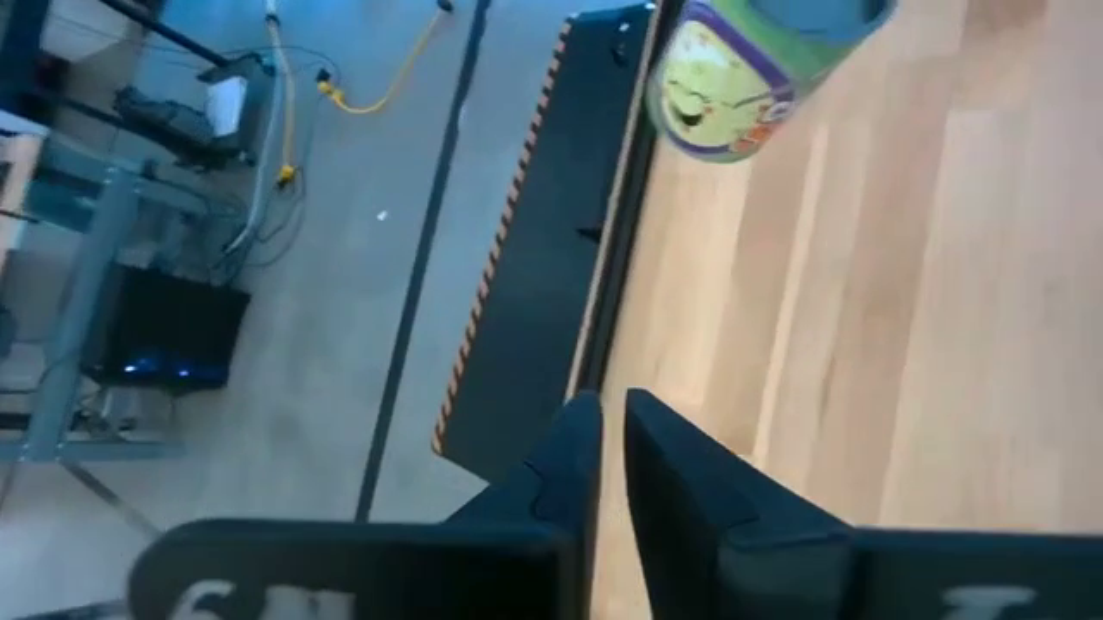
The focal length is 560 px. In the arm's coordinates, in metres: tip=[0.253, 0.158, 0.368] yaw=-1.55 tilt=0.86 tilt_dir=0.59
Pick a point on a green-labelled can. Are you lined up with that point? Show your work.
Green-labelled can: at (752, 52)
Spot straight below the gripper: (839, 486)
Offset right in the image ~ 0.026 m, after correcting for the viewing angle (in raw pixels, the point is left of the landing spot)
Offset up in the image ~ 0.138 m
Image right, in the arm's axes = (cos(yaw), sin(yaw)) = (cos(-1.55), sin(-1.55)) = (0.021, -1.000)
Image up, in the arm's axes = (-sin(yaw), cos(yaw)) = (1.000, 0.021)
Move = offset right * image right + offset up * image up = 0.026 * (0.021, -1.000) + 0.138 * (1.000, 0.021) = (0.139, -0.023) m
Goal = tip + move = (0.253, 0.158) + (0.139, -0.023) = (0.392, 0.135) m
Distance to move = sqrt(0.139**2 + (-0.023)**2) = 0.141 m
Lined up (within 0.02 m)? 0.141 >= 0.02, so no
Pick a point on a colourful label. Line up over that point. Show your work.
Colourful label: at (721, 88)
Spot straight below the gripper: (839, 486)
Offset right in the image ~ 0.011 m, after correcting for the viewing angle (in raw pixels, the point is left of the landing spot)
Offset up in the image ~ 0.138 m
Image right, in the arm's axes = (cos(yaw), sin(yaw)) = (cos(-1.55), sin(-1.55)) = (0.021, -1.000)
Image up, in the arm's axes = (-sin(yaw), cos(yaw)) = (1.000, 0.021)
Move = offset right * image right + offset up * image up = 0.011 * (0.021, -1.000) + 0.138 * (1.000, 0.021) = (0.138, -0.008) m
Goal = tip + move = (0.253, 0.158) + (0.138, -0.008) = (0.391, 0.150) m
Distance to move = sqrt(0.138**2 + (-0.008)**2) = 0.138 m
Lined up before the move (within 0.02 m)? 0.138 >= 0.02, so no
